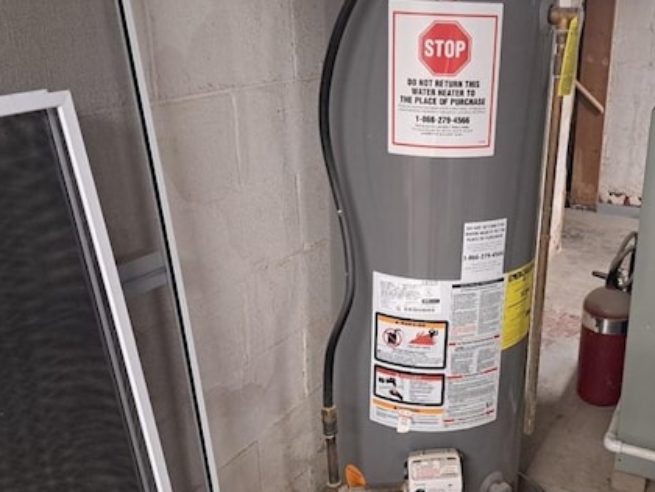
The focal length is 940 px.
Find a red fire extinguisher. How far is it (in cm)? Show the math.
Pixel: (605, 330)
Edges: (593, 403), (630, 233)
Apparent size = sqrt((630 - 593)^2 + (403 - 233)^2) = 174 px
Physical size: about 51.4 cm
Distance from the camera = focal length * physical size / apparent size = 940 * 51.4 / 174 = 277.7 cm
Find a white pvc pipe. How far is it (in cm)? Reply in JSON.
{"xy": [644, 453], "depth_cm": 232.4}
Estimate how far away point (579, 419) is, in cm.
273.8
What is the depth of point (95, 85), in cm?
154.4
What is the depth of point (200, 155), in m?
1.792
